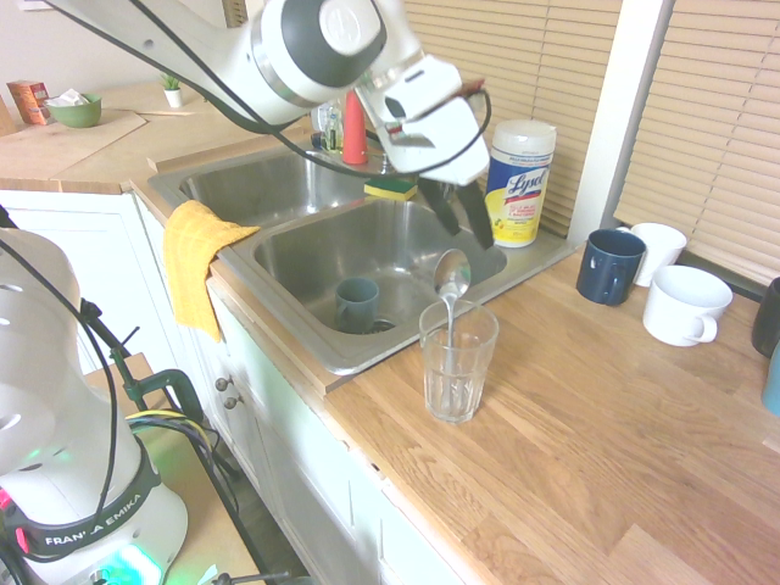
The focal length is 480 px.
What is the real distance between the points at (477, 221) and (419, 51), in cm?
18.1
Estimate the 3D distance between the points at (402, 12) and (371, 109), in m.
0.093
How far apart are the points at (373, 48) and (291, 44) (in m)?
0.075
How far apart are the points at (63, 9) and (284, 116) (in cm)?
18.3
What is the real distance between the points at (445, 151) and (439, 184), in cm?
15.3
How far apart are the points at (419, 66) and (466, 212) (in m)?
0.156
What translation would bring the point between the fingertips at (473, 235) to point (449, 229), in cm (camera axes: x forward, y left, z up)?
3.2, 2.6, 1.2
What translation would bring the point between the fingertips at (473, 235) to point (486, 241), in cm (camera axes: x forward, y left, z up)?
-4.6, -0.7, -1.2
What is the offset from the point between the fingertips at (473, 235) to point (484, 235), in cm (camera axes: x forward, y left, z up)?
-5.1, -0.3, -0.6
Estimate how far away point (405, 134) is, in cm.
53.4
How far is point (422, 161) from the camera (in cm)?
53.0
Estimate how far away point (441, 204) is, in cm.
61.0
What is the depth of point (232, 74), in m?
0.438
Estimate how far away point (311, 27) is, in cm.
37.6
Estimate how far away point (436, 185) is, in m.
0.601
